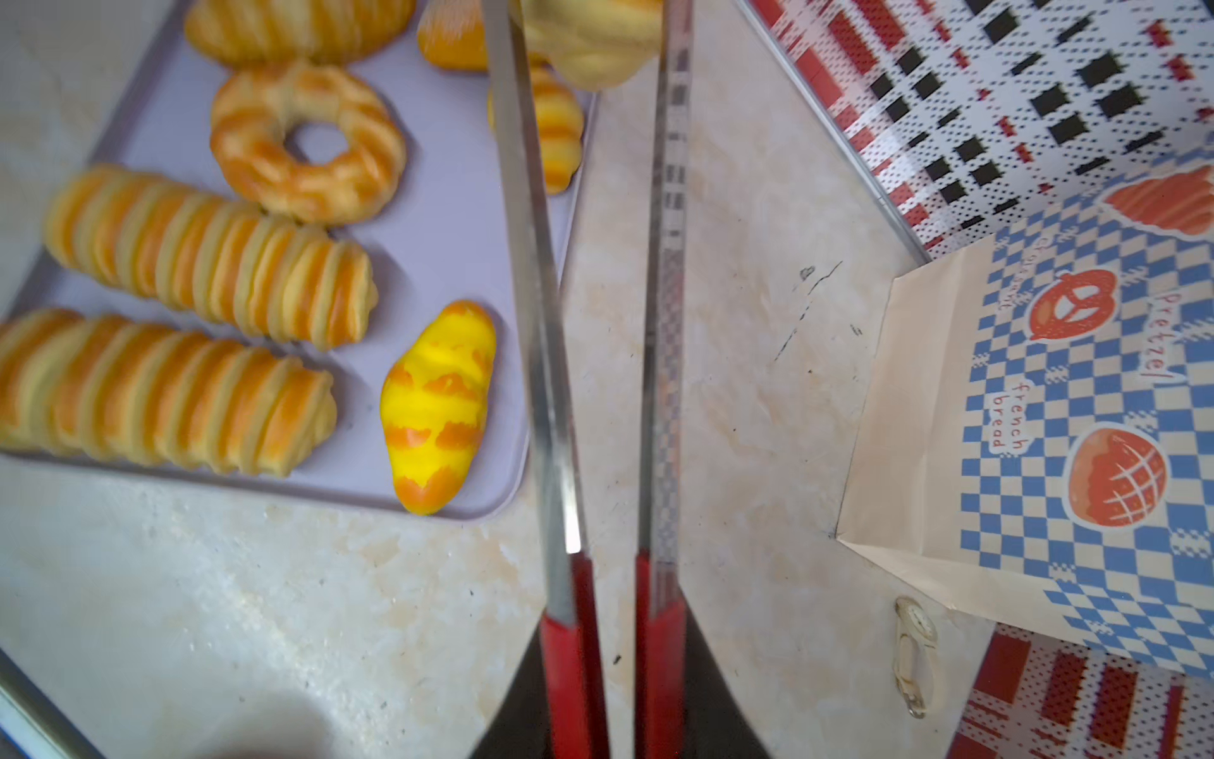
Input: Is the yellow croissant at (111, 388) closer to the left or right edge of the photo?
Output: Left
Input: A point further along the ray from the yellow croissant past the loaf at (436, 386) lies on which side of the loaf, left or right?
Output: Right
